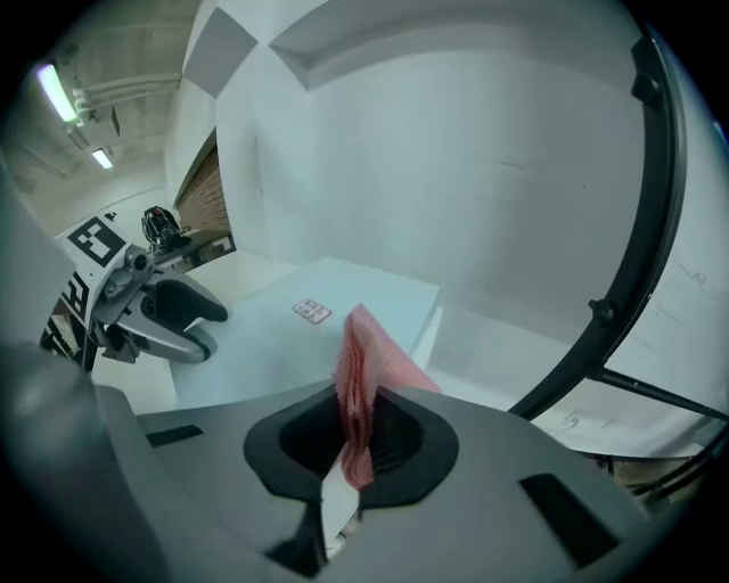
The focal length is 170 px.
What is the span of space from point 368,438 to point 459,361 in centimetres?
56.3

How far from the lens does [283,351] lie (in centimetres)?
16.1

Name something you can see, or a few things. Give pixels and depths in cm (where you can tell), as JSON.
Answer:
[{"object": "cloth", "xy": [365, 364]}, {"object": "board", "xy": [330, 290], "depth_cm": 25.1}]

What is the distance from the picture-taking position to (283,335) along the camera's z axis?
17.8 cm

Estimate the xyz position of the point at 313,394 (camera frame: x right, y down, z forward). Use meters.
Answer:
(-0.026, 0.052, 0.078)

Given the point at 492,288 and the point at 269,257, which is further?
the point at 269,257

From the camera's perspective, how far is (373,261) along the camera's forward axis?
538mm

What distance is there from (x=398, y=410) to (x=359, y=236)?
0.507 meters

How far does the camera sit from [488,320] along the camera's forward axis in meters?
0.418

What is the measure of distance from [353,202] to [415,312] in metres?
0.408

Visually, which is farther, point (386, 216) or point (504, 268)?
point (386, 216)

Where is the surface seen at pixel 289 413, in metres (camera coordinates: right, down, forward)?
(-0.032, 0.052, 0.060)

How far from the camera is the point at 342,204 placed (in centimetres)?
49.8

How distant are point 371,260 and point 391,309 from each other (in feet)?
1.128

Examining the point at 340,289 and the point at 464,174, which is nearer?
the point at 340,289

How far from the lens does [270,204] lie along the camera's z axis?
1.427 feet

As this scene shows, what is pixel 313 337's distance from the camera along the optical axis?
0.177m

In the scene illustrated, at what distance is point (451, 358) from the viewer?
53.6 centimetres
